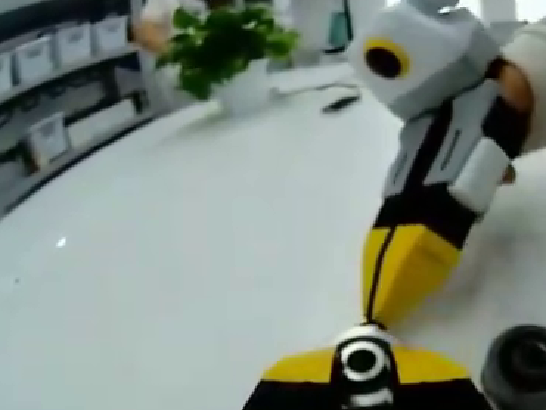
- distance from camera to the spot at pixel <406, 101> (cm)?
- 16.5 centimetres.
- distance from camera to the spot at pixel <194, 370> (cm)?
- 15.5 centimetres.
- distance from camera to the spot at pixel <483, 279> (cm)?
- 15.0 centimetres.
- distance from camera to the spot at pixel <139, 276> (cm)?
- 25.1 centimetres.
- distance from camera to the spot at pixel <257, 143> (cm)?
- 49.7 centimetres.
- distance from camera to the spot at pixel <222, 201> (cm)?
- 33.7 centimetres.
